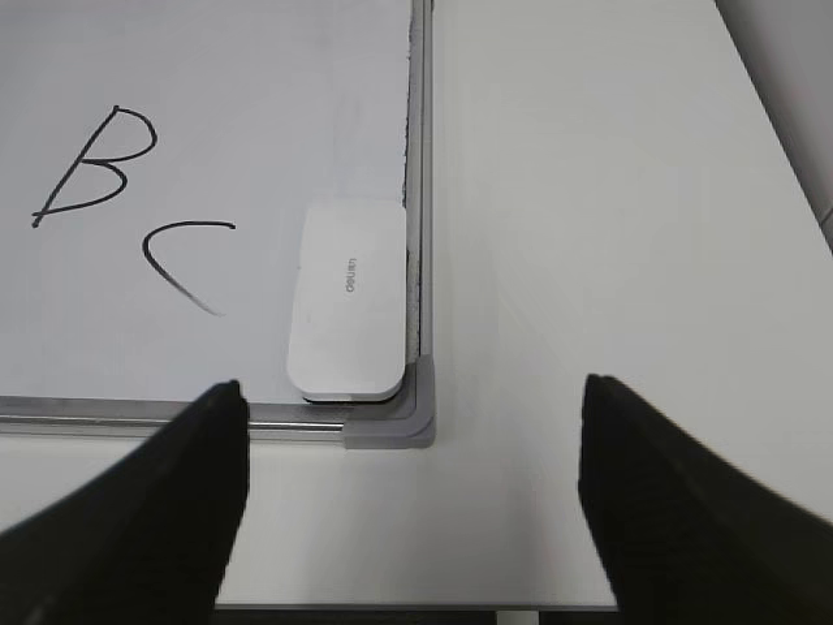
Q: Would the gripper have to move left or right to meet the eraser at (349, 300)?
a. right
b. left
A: b.
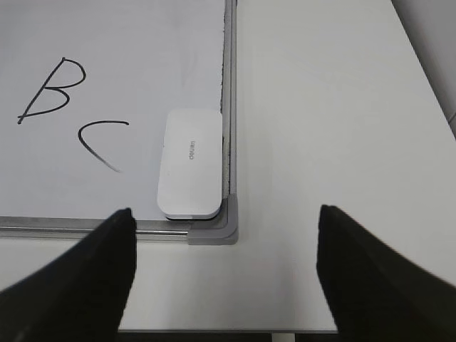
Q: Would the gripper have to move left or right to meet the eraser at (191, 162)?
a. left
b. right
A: a.
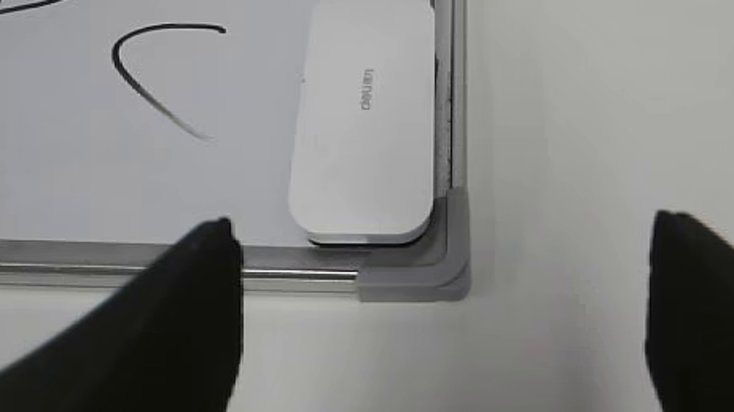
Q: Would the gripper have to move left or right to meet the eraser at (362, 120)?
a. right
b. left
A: b.
